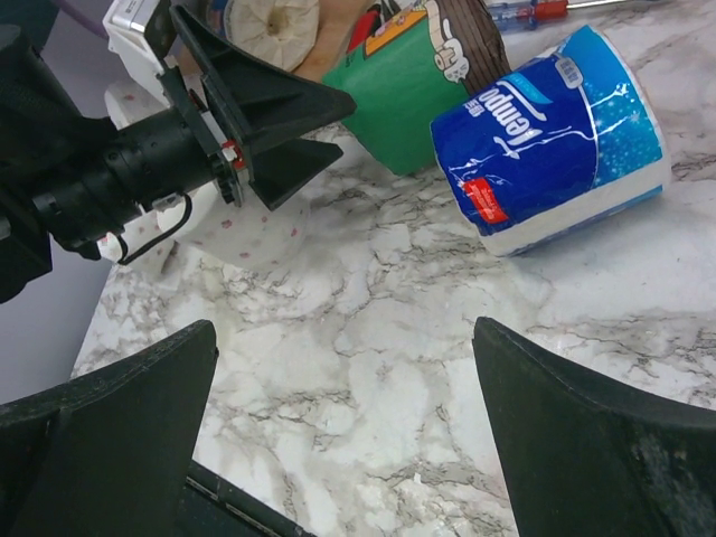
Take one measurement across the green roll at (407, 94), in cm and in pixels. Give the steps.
True size: about 12.5 cm
Edges: (357, 138), (492, 22)
Size in the image = sqrt((492 - 357)^2 + (138 - 22)^2) = 178 px
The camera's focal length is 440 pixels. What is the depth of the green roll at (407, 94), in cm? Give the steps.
Distance from the camera = focal length * true size / size in the image = 440 * 12.5 / 178 = 30.9 cm
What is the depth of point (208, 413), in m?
0.47
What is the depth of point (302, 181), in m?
0.37
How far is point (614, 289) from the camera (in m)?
0.29
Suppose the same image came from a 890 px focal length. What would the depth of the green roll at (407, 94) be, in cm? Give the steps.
Distance from the camera = focal length * true size / size in the image = 890 * 12.5 / 178 = 62.5 cm
